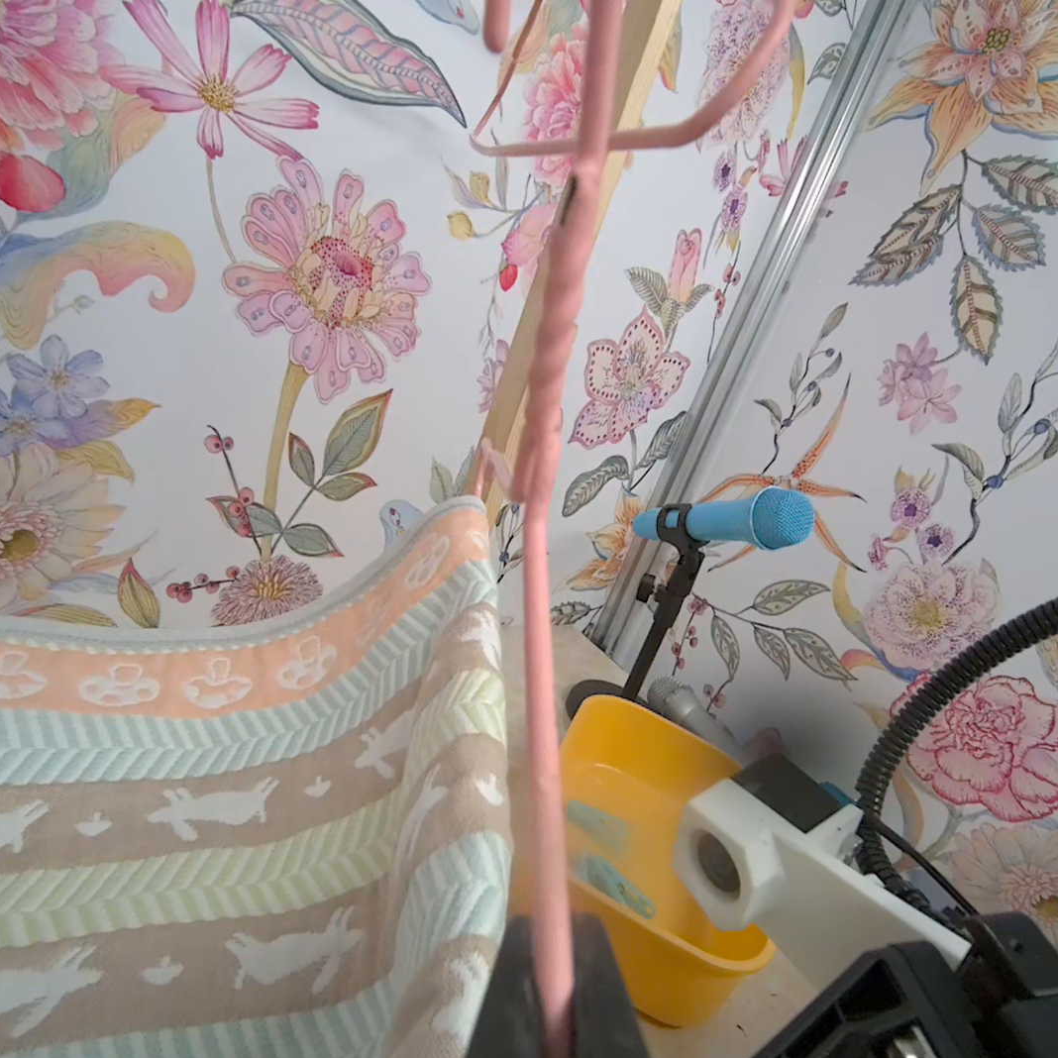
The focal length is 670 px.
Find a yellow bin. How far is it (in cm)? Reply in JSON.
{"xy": [637, 765], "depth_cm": 60.8}
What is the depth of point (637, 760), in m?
0.607
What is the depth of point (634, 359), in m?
0.738
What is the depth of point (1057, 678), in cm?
60.5
